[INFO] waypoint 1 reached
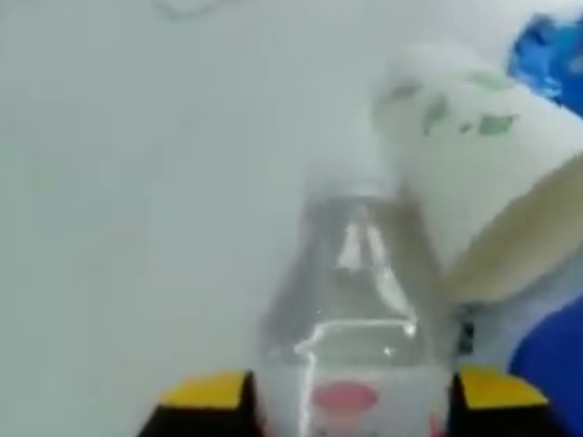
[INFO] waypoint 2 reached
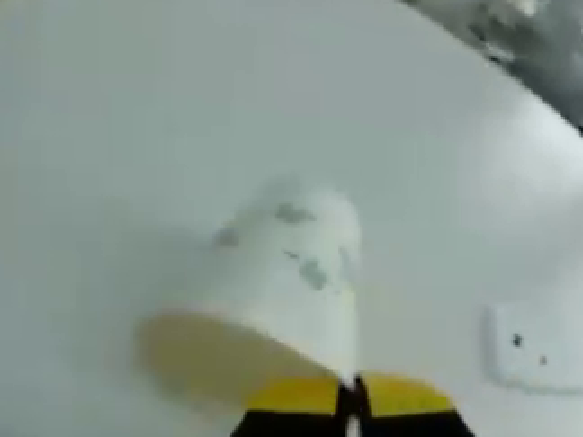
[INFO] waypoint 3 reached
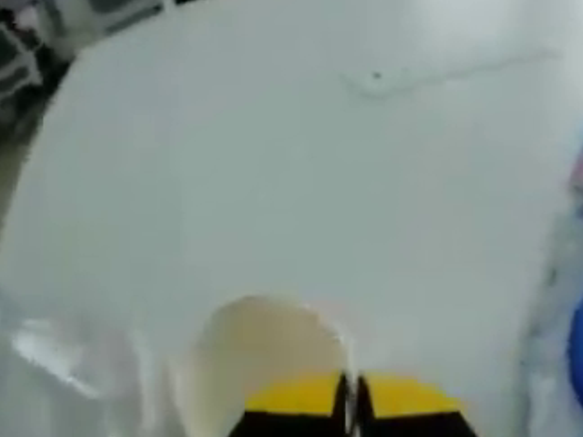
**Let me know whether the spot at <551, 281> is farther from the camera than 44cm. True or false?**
false

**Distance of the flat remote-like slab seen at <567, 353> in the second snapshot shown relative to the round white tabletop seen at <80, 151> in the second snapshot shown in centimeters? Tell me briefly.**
36.1cm or so.

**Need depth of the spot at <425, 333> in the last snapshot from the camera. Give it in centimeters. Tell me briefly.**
Depth: 20.2cm.

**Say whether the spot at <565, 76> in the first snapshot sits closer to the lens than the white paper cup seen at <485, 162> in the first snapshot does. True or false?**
false

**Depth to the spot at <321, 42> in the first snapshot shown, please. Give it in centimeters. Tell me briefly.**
Somewhere near 20.6cm.

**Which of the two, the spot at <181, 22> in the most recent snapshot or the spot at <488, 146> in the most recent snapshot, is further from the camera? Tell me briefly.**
The spot at <181, 22> in the most recent snapshot is the farther one.

